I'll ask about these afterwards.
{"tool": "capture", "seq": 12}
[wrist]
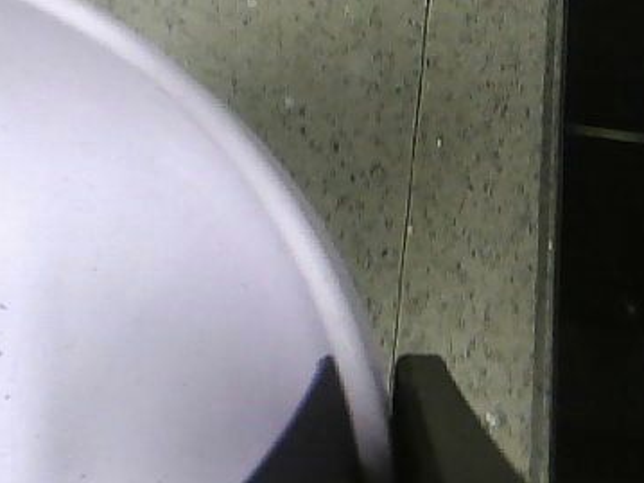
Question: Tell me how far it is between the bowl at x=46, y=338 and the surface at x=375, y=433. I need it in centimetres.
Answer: 7.4 centimeters

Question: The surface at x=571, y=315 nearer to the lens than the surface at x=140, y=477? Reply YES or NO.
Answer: NO

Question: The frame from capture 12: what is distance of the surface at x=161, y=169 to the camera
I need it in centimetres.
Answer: 13.7 centimeters

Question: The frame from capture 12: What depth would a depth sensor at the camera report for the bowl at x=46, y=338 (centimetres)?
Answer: 15.2 centimeters

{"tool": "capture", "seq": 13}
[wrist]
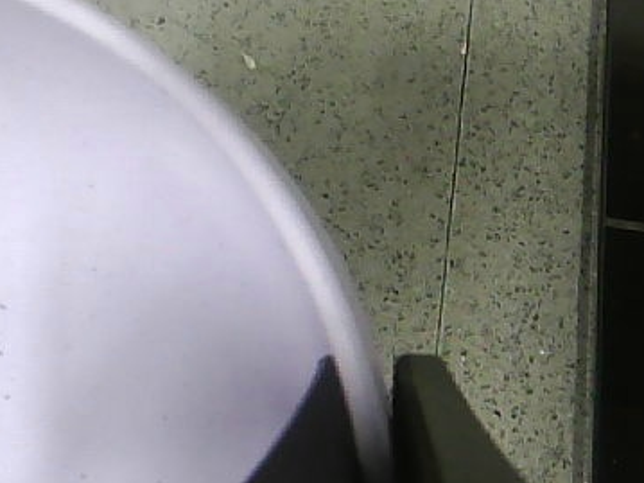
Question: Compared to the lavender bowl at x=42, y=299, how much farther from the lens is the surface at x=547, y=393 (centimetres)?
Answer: 18.4 centimeters

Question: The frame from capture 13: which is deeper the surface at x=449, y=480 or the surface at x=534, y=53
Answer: the surface at x=534, y=53

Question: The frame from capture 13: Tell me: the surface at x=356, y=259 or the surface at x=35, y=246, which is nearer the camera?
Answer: the surface at x=35, y=246

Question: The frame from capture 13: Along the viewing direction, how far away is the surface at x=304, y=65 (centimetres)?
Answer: 37.7 centimeters

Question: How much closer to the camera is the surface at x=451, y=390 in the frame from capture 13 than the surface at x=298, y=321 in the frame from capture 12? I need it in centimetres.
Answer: 2.7 centimeters

